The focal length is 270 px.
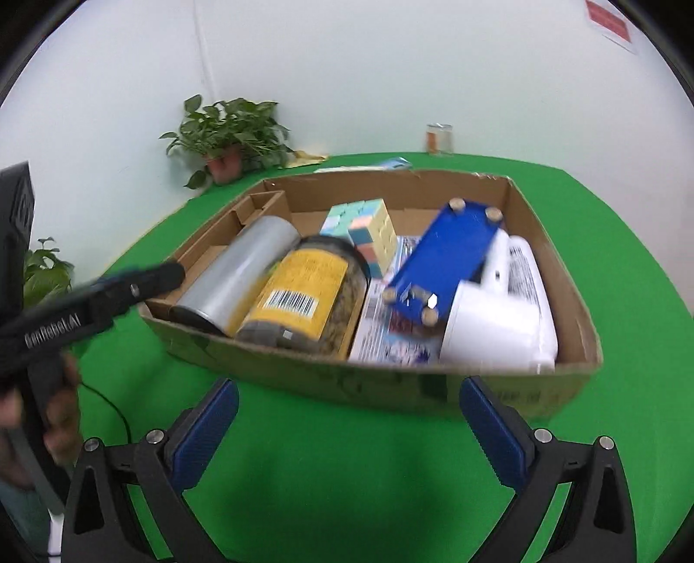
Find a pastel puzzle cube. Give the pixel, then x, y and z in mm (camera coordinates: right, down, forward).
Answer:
(369, 230), at (19, -59, 224)

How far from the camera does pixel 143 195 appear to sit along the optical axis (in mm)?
669

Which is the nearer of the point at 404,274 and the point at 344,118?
the point at 404,274

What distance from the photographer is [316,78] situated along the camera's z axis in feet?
2.26

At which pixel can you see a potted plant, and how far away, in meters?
(230,134), 0.687 meters

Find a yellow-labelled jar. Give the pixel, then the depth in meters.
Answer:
[304, 295], 0.182 meters

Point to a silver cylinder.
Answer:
[243,269]

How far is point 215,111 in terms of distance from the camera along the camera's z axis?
2.176 ft

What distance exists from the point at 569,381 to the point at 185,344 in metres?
0.30

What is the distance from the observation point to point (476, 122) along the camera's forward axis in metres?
0.66

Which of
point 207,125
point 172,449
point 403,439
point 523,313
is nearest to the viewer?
point 172,449

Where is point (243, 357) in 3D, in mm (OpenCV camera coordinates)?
(-78, 44, 189)

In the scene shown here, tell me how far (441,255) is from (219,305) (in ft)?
0.61

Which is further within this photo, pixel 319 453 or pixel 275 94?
pixel 275 94

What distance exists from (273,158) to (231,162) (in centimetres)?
16.0

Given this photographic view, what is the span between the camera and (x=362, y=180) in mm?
414

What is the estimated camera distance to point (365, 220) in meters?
0.23

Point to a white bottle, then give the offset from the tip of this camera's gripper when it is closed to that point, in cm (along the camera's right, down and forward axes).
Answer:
(545, 310), offset (16.4, -2.7, 4.9)

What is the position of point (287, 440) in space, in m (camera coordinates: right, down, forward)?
(-0.047, 0.112, 0.187)

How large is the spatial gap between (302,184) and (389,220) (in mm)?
258

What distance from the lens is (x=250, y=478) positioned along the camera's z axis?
16.4 cm

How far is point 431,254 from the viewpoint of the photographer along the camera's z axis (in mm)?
213

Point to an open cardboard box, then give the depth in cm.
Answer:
[391,386], 15.9 cm
